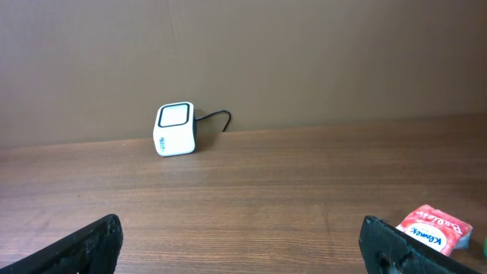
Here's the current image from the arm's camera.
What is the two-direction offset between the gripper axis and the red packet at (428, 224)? Move the gripper 204 mm to the right and 128 mm down.
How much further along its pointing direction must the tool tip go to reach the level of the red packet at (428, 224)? Looks like 133 mm.
